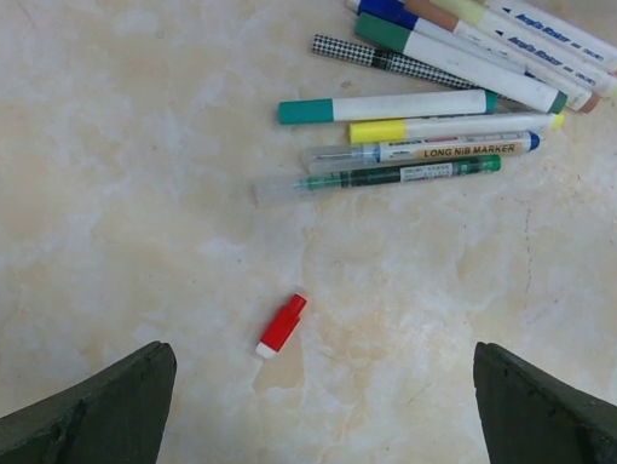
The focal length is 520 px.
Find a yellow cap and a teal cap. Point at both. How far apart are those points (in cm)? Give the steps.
Yellow cap: pixel (368, 132), depth ~ 29.2 cm
Teal cap: pixel (297, 112), depth ~ 28.9 cm
Offset in the image plane ~ 4.1 cm
Depth offset = 29.2 - 28.9 = 0.3 cm
Straight-line distance = sqrt(offset in the image plane**2 + depth offset**2) = sqrt(4.1**2 + 0.3**2) = 4.1 cm
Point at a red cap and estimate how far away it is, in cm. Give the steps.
Position in the image: (286, 320)
Edge pixels: (268, 347), (301, 296)
Apparent size = sqrt((301 - 268)**2 + (347 - 296)**2) = 61 px
Physical size ~ 3.4 cm
Depth = focal length * physical size / apparent size = 520 * 3.4 / 61 = 29.0 cm
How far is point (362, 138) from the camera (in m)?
0.29
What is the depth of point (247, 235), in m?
0.30
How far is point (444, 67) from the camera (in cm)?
28.7
